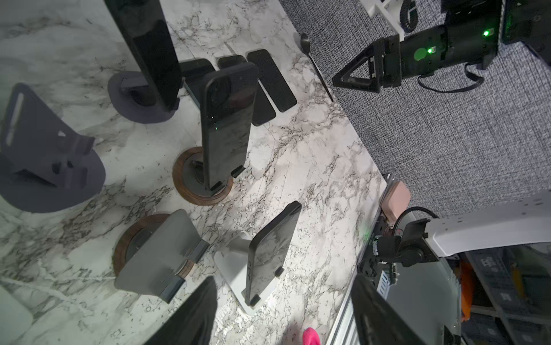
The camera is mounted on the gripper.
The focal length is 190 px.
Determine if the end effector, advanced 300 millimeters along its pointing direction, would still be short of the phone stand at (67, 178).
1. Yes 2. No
2.

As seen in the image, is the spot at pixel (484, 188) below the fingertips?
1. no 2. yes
1.

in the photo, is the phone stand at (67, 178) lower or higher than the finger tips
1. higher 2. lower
1.

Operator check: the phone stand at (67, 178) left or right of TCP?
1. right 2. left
2.

